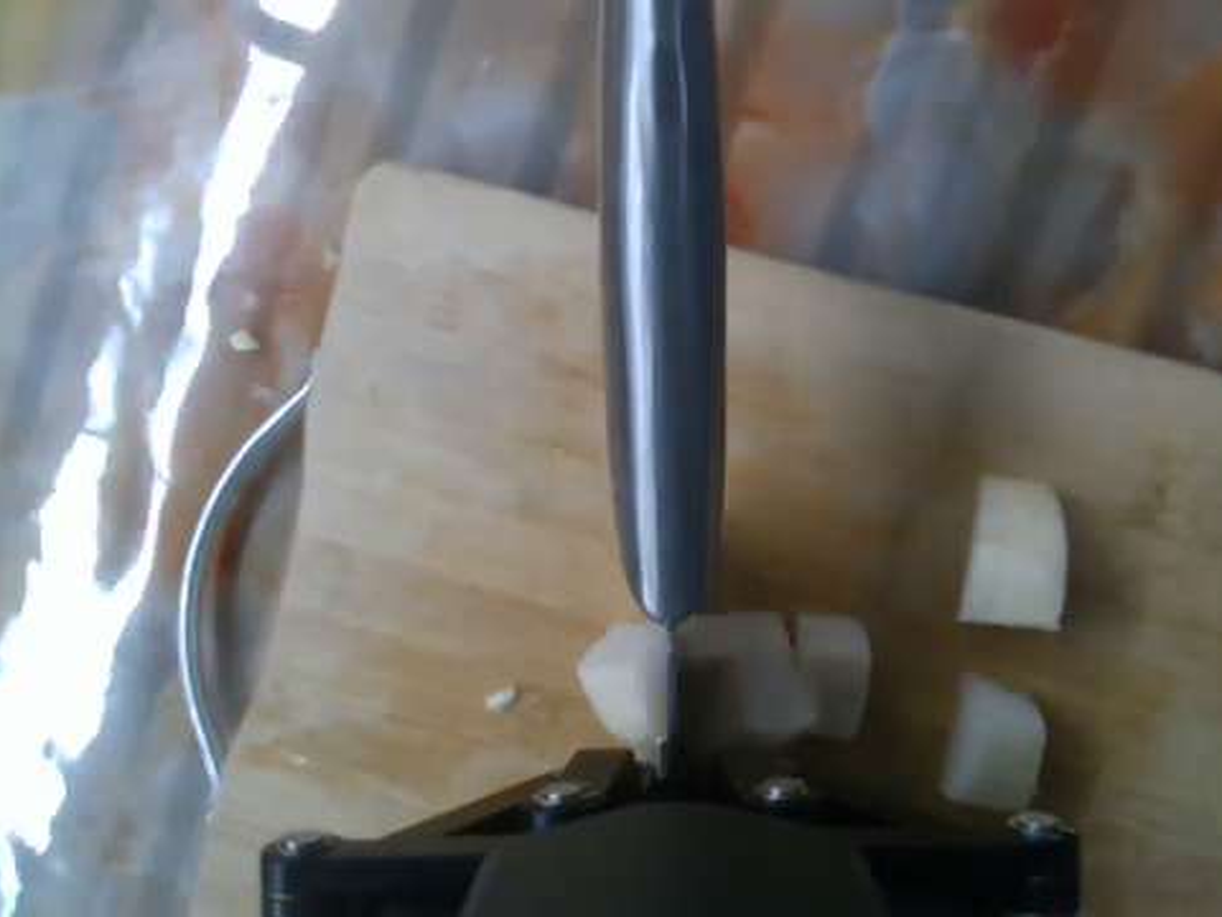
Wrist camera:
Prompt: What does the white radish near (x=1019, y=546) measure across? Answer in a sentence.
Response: I'd say 0.020 metres.

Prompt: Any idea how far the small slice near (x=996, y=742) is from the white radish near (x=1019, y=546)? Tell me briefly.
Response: Roughly 0.047 metres in a straight line.

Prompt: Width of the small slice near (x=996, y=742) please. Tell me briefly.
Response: Best guess: 0.020 metres.

